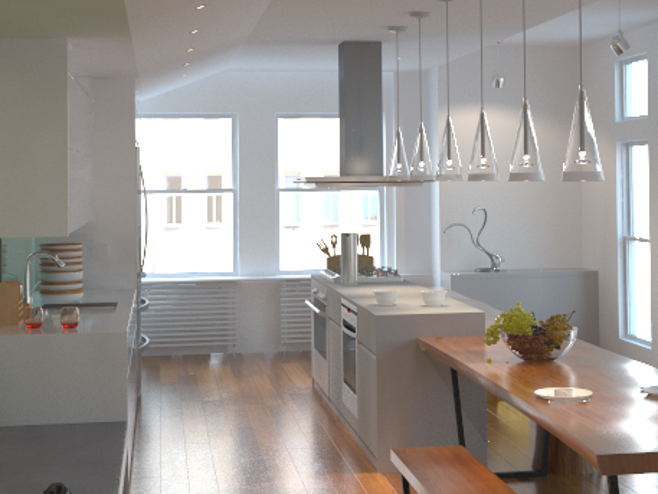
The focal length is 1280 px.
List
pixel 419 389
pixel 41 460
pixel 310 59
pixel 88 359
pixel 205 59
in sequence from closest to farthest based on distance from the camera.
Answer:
pixel 41 460
pixel 88 359
pixel 419 389
pixel 205 59
pixel 310 59

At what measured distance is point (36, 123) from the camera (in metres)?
6.30

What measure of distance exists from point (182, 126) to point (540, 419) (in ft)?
24.3

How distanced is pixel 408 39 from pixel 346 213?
124 inches

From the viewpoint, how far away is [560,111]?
11333mm

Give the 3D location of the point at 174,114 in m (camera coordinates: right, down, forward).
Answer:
(-1.39, -1.20, 11.50)

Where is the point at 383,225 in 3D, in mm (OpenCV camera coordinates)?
(507, -203, 11799)

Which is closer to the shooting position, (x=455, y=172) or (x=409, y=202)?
(x=455, y=172)

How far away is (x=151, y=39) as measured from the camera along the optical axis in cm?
673

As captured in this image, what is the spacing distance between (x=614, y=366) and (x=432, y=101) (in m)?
5.99

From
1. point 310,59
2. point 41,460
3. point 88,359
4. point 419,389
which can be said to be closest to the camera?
point 41,460

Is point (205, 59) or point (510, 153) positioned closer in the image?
point (205, 59)

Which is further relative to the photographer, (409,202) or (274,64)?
(409,202)

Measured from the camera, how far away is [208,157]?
38.1ft

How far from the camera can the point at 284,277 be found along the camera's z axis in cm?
1146

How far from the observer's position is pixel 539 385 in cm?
524

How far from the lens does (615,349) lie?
35.0 ft

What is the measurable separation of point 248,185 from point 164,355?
5.51 feet

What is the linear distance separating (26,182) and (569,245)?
626 cm

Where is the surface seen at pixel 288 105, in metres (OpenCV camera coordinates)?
(-0.37, -1.28, 11.56)

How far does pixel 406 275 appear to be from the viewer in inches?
456

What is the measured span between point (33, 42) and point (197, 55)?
2.49 metres

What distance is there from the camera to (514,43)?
35.9ft
